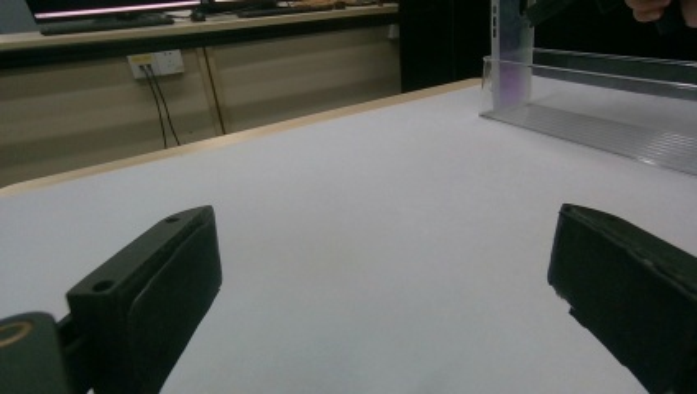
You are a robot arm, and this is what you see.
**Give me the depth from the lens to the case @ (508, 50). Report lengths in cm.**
44.2

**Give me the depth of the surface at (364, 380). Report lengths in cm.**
16.6

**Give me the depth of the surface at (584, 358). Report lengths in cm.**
16.9

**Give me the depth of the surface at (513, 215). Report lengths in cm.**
27.2

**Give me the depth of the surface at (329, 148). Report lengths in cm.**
39.8

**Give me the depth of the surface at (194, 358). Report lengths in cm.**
18.0

